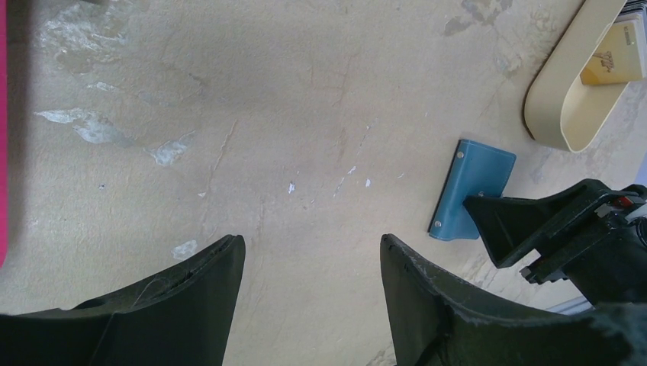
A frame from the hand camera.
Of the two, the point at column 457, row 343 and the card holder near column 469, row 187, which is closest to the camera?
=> The nearer to the camera, of the point at column 457, row 343 and the card holder near column 469, row 187, is the point at column 457, row 343.
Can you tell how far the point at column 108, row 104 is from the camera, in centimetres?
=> The point at column 108, row 104 sits 17.4 centimetres from the camera.
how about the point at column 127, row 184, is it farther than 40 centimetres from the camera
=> No.
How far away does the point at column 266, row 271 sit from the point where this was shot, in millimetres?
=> The estimated depth of the point at column 266, row 271 from the camera is 258 millimetres.
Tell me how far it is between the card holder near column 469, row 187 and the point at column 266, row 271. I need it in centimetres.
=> Between the card holder near column 469, row 187 and the point at column 266, row 271, the distance is 21.5 centimetres.
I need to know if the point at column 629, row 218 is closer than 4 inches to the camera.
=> No.
